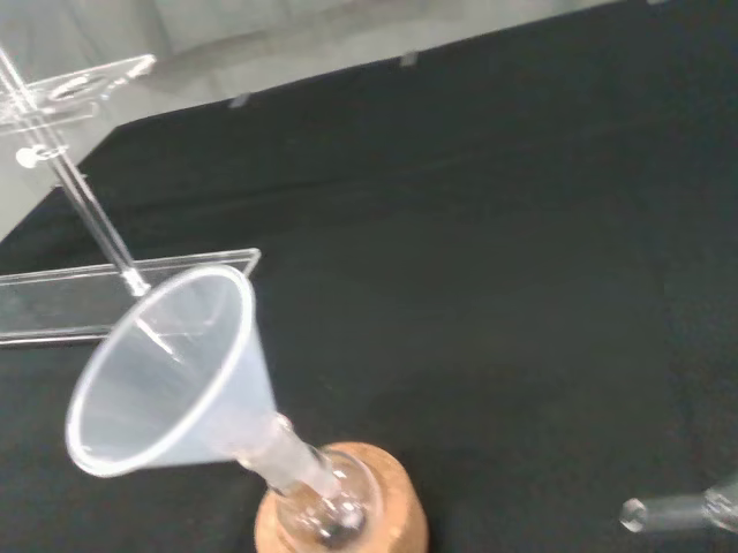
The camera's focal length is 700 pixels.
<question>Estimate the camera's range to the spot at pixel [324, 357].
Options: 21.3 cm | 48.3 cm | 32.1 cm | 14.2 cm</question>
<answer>48.3 cm</answer>
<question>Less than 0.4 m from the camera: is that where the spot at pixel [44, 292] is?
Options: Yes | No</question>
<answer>No</answer>
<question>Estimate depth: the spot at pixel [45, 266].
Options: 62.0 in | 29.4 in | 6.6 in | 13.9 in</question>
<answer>29.4 in</answer>
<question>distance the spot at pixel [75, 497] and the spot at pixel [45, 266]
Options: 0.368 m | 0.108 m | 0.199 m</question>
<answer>0.368 m</answer>
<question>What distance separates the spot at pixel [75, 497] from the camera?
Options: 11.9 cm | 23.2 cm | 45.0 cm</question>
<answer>45.0 cm</answer>
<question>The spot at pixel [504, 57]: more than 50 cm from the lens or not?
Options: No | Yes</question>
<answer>Yes</answer>
